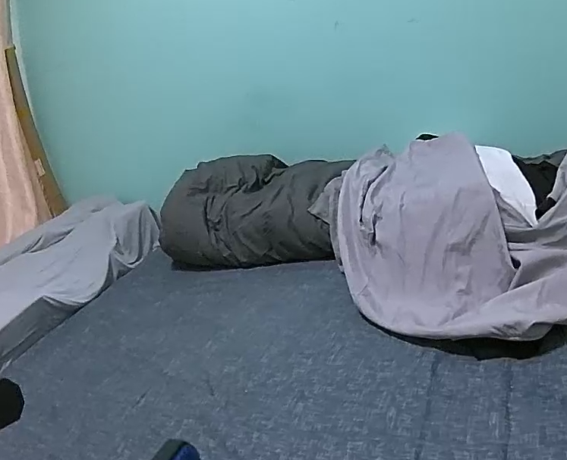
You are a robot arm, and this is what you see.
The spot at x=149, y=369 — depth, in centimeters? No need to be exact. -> 86 centimeters
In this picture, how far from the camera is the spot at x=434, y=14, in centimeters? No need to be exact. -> 118 centimeters
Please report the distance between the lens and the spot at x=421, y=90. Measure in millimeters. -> 1279 millimeters
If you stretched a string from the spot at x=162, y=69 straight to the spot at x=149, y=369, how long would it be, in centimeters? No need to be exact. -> 115 centimeters
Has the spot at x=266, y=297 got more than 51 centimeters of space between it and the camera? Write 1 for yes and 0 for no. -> 1
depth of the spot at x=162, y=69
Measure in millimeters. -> 1607 millimeters
